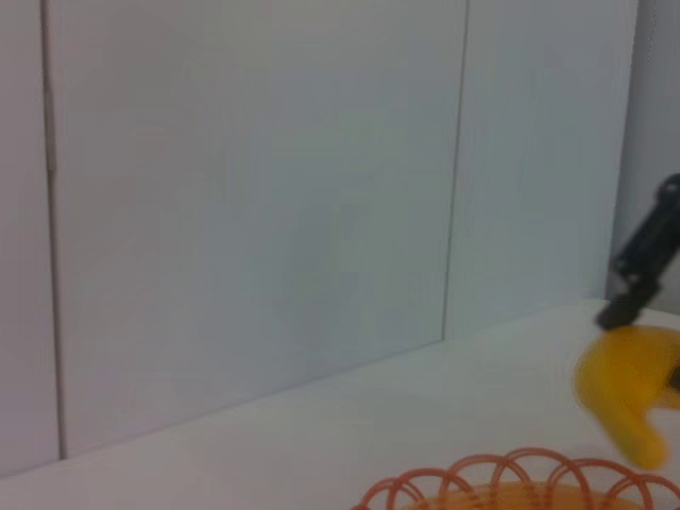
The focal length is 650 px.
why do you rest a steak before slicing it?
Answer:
Resting lets the juices settle so less runs out when you cut it.
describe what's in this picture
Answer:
A blurry yellow object next to a black gripper-like part is at the right, above an orange-red basket with a looped rim, on a whitish surface in front of pale panels.
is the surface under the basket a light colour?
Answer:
Yes, it's a whitish surface.
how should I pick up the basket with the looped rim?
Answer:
Grip the rim gently and keep it level.
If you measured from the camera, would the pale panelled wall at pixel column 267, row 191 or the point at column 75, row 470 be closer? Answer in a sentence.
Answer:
The point at column 75, row 470 is nearer the lens.
